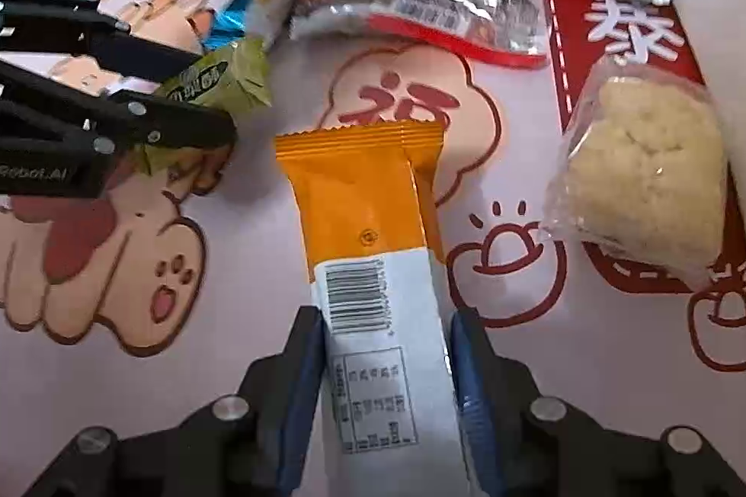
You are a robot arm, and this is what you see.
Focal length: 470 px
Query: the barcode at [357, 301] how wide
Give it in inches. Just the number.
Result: 0.6
